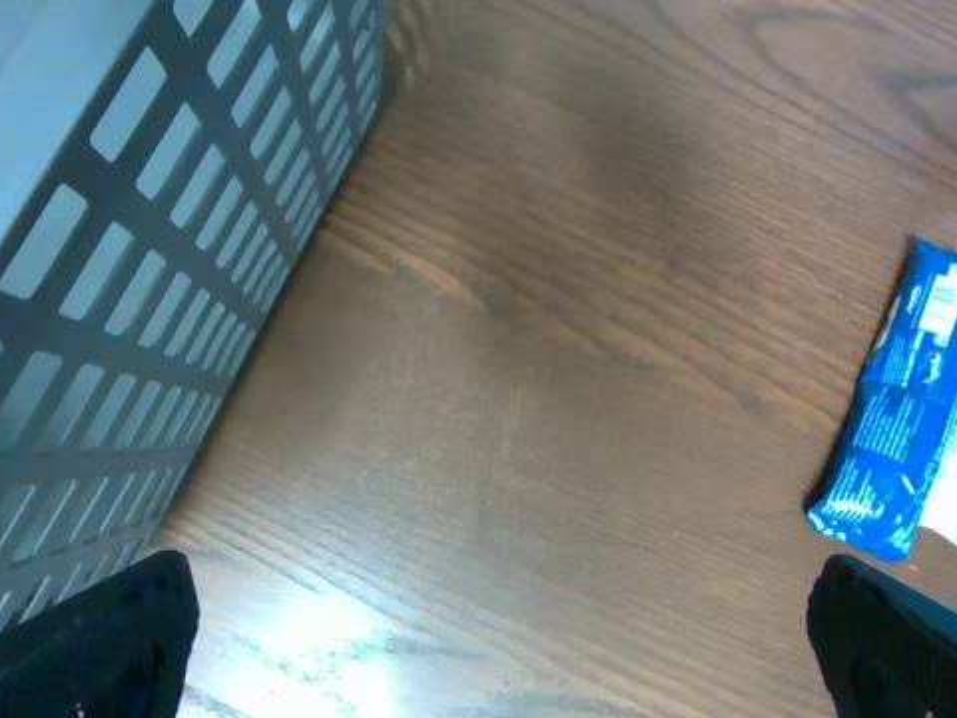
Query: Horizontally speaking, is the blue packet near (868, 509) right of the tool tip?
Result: Yes.
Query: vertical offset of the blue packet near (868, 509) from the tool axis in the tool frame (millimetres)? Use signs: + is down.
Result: 163
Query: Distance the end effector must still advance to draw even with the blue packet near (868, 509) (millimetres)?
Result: 218
